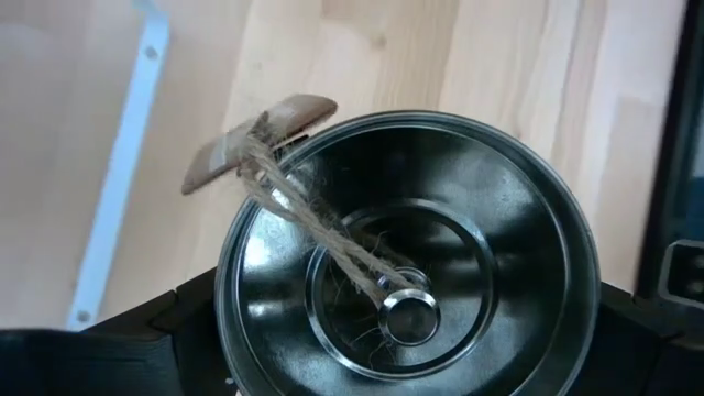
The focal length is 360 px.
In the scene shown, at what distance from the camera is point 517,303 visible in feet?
0.28

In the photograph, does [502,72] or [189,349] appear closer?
[189,349]

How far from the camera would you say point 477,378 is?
84 mm

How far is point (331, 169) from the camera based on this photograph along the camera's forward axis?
0.08 metres

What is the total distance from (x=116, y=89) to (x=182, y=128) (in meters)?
0.05

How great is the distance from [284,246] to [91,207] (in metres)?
0.21

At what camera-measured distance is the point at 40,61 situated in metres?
0.22

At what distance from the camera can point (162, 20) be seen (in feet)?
0.75

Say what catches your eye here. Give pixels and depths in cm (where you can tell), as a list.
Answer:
- short silver tin (407,253): 8.7 cm
- wooden tag (259,139)

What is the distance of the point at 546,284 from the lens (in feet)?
0.27

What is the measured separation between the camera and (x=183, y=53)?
233 millimetres

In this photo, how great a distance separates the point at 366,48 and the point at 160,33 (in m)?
0.14

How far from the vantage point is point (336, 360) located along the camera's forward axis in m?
0.09

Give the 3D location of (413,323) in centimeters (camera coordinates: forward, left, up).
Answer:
(7.6, -1.2, -2.6)

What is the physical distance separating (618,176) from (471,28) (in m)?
0.16

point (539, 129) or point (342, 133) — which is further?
point (539, 129)

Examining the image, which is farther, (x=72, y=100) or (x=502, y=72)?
(x=502, y=72)

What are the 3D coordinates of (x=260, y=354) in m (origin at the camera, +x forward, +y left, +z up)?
(0.080, 0.021, -0.035)
